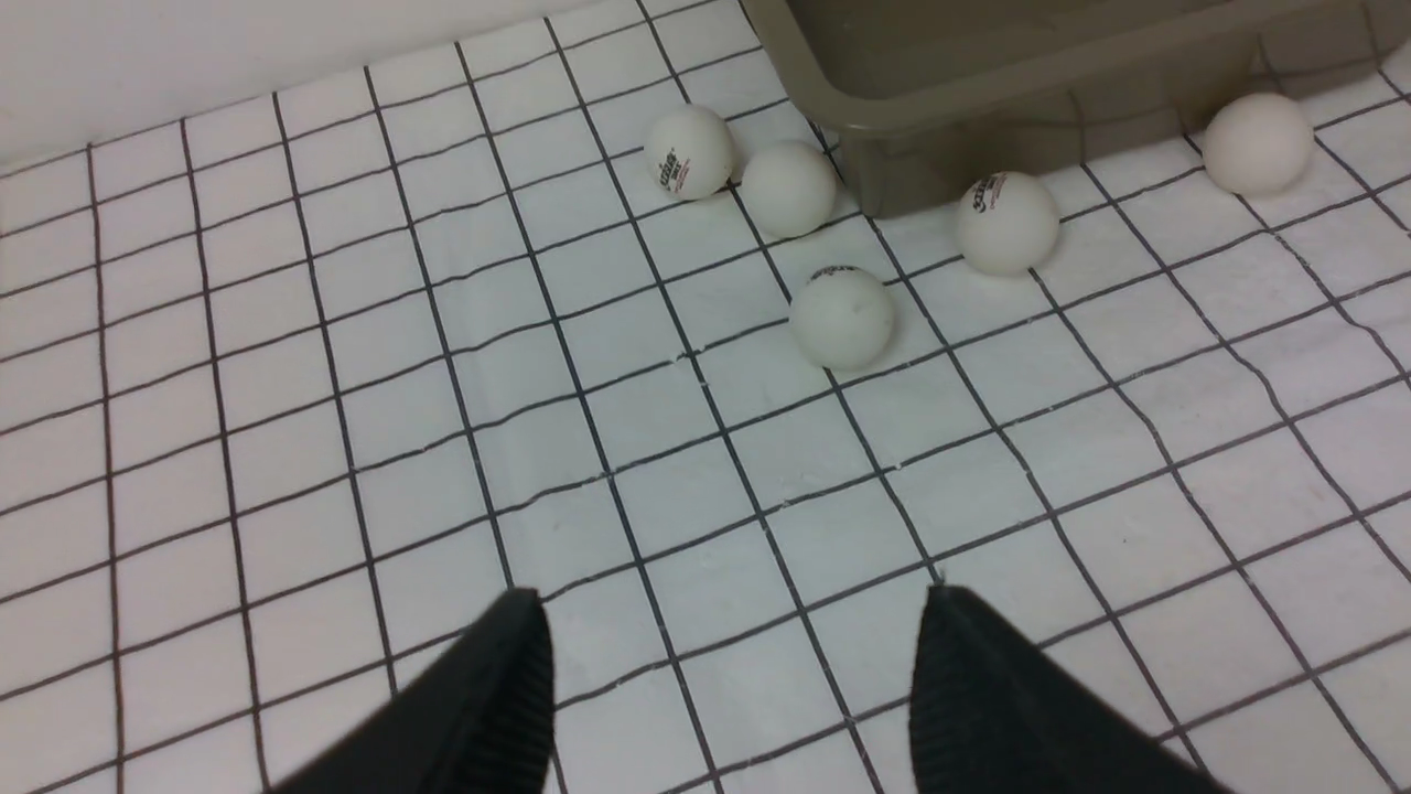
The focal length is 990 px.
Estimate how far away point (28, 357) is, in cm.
44.3
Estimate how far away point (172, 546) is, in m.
0.39
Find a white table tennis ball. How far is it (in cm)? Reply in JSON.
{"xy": [840, 312], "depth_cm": 37.0}
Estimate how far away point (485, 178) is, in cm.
47.0
